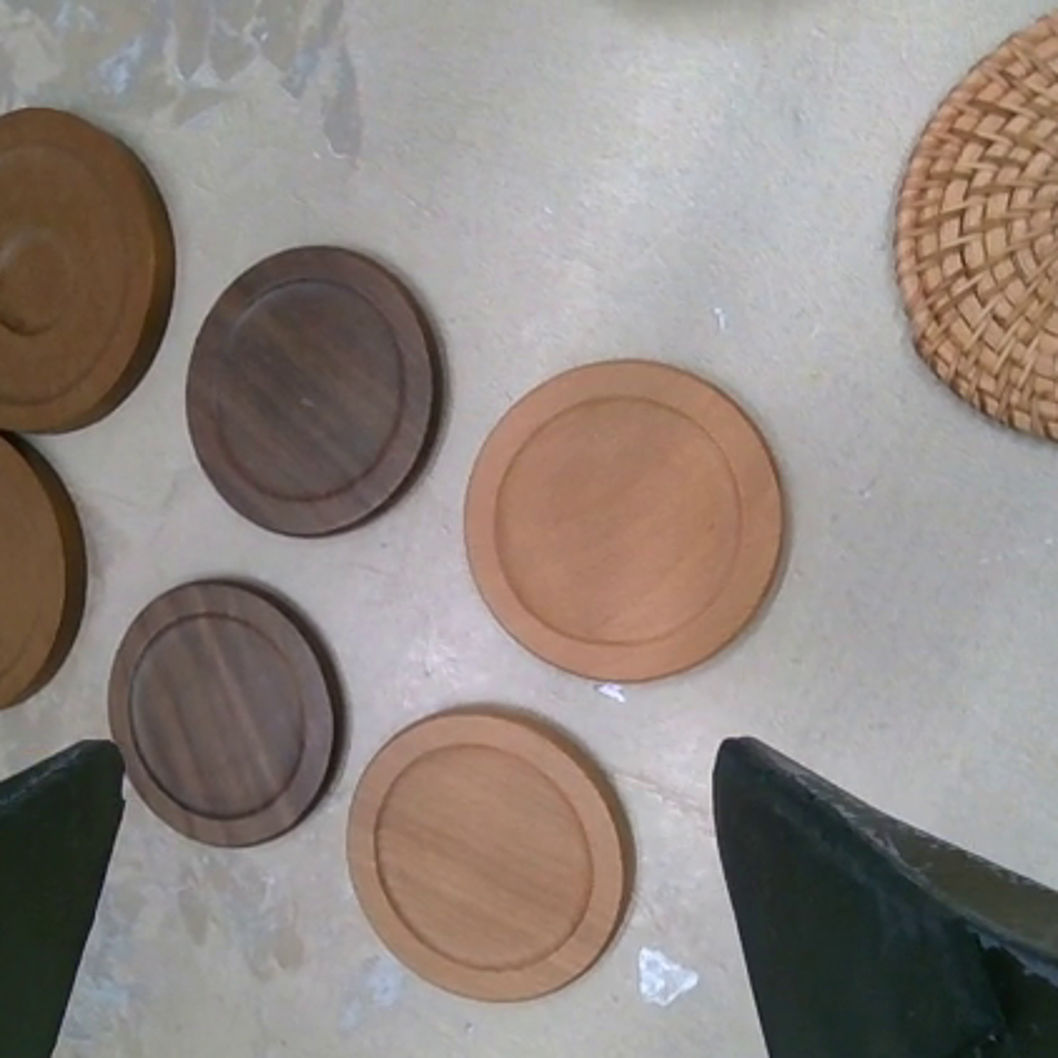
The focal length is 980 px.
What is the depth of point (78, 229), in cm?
32.8
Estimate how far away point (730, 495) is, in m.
0.26
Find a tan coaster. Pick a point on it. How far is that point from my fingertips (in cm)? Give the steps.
Where the fingertips would meet: pixel (414, 761), depth ≈ 14.8 cm
Tan coaster: pixel (487, 858), depth ≈ 29.3 cm
Forward = object depth - fingertip depth = 29.3 - 14.8 = 14.5 cm
Right of the fingertips ≈ 1.4 cm
Down from the fingertips ≈ 5.4 cm
Straight-line distance = sqrt(forward^2 + right^2 + down^2) = sqrt(14.5^2 + 1.4^2 + 5.4^2) = 15.5 cm
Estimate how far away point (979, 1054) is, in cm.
7.4
